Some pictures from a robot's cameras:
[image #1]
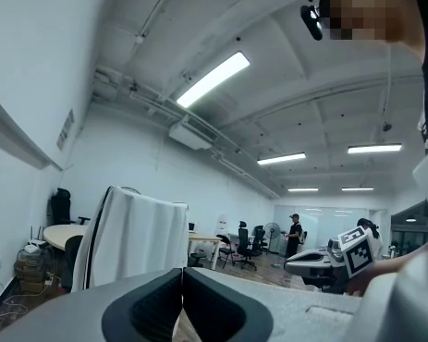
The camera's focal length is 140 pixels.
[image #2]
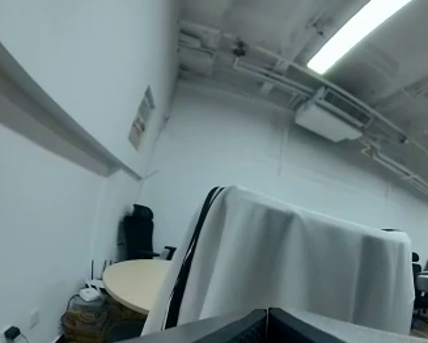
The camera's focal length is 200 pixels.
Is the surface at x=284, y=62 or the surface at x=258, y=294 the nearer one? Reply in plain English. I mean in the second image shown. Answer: The surface at x=258, y=294, it seems.
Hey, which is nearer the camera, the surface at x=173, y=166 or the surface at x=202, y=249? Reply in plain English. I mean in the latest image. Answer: The surface at x=202, y=249 sits closer.
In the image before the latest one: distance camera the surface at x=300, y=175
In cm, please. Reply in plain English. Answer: 624cm.
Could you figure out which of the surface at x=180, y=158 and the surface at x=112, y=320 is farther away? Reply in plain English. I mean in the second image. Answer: the surface at x=180, y=158
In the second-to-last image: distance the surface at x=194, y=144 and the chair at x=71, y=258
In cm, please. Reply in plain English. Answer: Somewhere around 340cm.
